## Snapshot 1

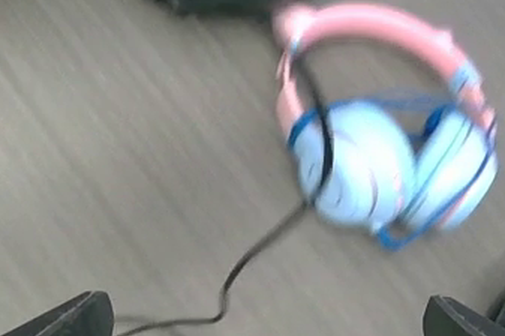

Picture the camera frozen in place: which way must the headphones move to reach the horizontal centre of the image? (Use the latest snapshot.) left
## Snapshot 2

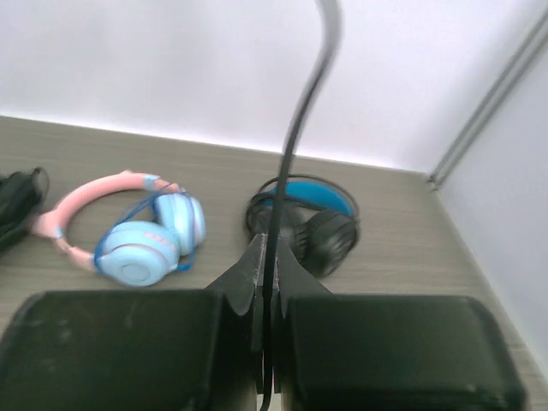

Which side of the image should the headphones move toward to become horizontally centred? right
